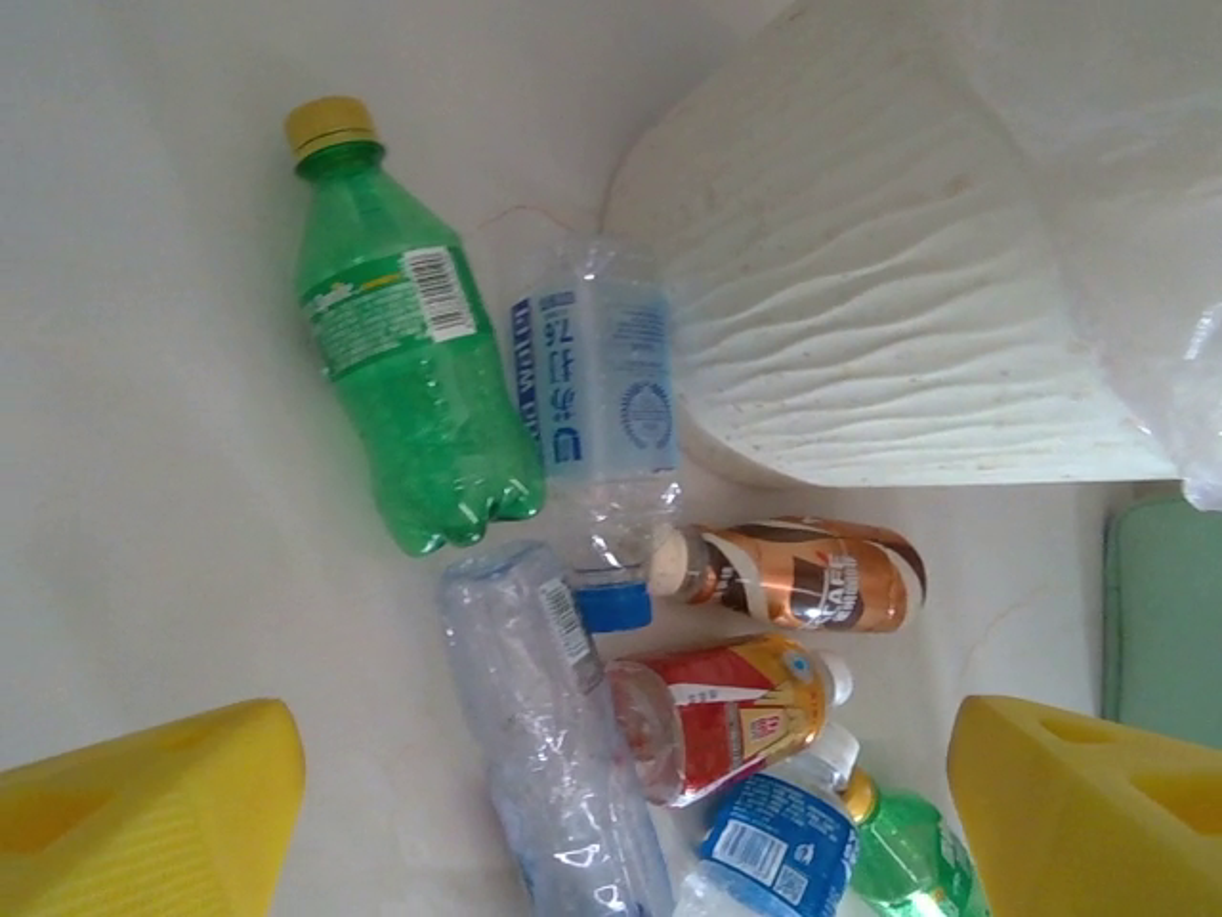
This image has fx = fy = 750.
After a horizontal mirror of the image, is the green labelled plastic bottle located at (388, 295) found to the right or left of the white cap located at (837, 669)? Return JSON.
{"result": "right"}
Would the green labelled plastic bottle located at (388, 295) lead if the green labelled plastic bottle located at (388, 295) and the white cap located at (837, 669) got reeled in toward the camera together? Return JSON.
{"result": "yes"}
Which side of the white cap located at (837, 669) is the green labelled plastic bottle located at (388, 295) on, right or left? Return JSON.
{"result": "left"}
